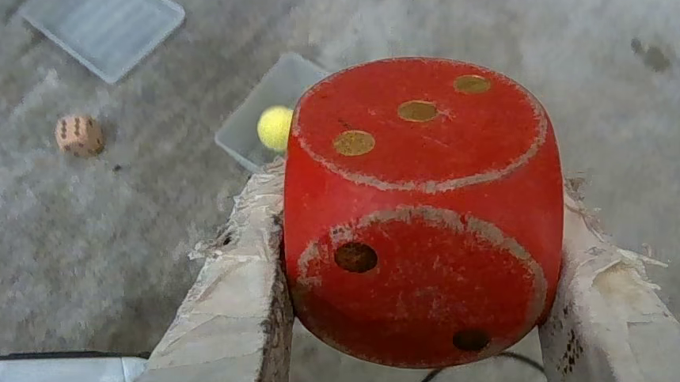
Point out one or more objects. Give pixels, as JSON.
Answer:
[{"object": "red die", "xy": [423, 212]}, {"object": "tennis ball", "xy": [275, 127]}]

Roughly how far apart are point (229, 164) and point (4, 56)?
499 millimetres

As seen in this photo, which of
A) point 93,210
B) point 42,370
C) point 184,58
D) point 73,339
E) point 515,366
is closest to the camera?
point 42,370

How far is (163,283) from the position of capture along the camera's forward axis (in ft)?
2.445

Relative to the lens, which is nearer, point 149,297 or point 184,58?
point 149,297

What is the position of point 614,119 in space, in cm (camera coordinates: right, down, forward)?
(42.4, -11.0, 76.4)

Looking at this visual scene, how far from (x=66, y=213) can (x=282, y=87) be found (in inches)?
15.49

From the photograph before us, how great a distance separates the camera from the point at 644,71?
791 mm

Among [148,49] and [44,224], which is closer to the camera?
[44,224]

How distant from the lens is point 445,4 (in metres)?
0.889

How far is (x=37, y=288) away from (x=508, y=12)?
870 millimetres

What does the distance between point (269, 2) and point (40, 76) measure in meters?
0.423

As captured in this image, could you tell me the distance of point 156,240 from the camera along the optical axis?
77.2 cm

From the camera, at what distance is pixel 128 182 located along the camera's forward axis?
32.18 inches

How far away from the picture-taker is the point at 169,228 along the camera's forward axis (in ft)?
2.553

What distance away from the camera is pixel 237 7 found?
937 mm

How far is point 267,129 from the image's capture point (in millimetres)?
764

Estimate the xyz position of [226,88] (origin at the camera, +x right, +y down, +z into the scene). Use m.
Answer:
(-0.190, -0.172, 0.869)
